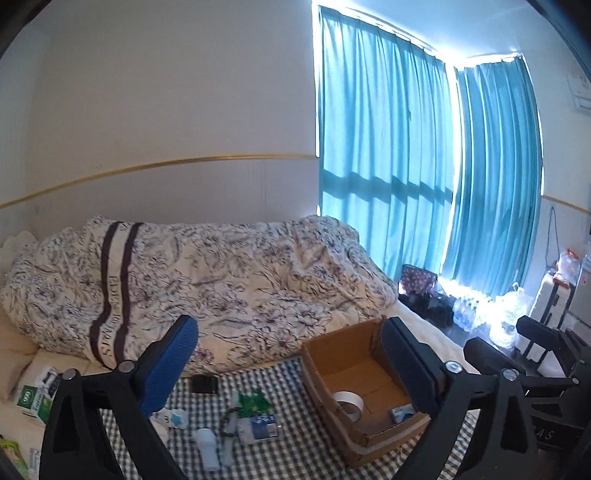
Estimate, in the real 3D scene, the distance from pixel <229, 364> to pixel <231, 141>. Use inches.
~43.1 in
Find the distance between pixel <229, 364> and the camera. Use inches.
~21.0 in
From where this photo was taken, how far away is pixel <102, 359> (inches)?
~16.6 in
Camera distance of pixel <283, 67> (inches)?
~44.4 in
What is the depth value of pixel <437, 271> (inches)?
~84.7 in
Pixel <437, 154> is less than 100 in from camera, true? Answer yes or no.
yes
Find the distance between pixel <231, 141> and the camera. Use inches.
~46.3 in
How far does pixel <289, 368> lie from the point of view of this shot (inches)?
~22.1 in
